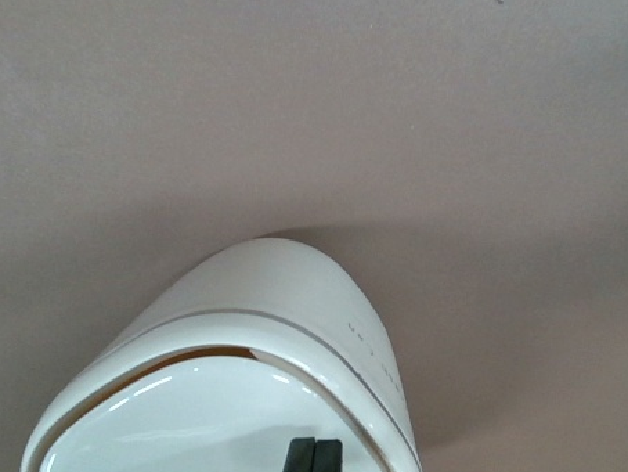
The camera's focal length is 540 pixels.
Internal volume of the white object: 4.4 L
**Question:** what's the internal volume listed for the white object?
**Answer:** 4.4 L

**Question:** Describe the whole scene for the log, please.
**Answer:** A glossy white rounded object with a smooth panel set into its rim sits at the lower left on a plain brownish-grey surface. Small dark gripper tips show at the bottom edge, and soft shadows fall on the surface around the object. The rest of the surface is mostly bare.

**Question:** Camera-to-spot at pixel (129, 108) range?
**Answer:** 27.4cm

**Question:** If I'm looking through this camera, how far away is the trash can @ (307, 314)?
**Answer:** 17.9cm

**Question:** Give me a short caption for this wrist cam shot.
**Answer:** Gripper tips over a glossy white rounded container

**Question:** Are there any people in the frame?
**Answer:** No, none visible.

**Question:** distance camera the spot at pixel (79, 24)
**Answer:** 26.5cm

**Question:** Between the spot at pixel (202, 440) and the spot at pixel (277, 71), which is nearer the lens?
**Answer:** the spot at pixel (202, 440)

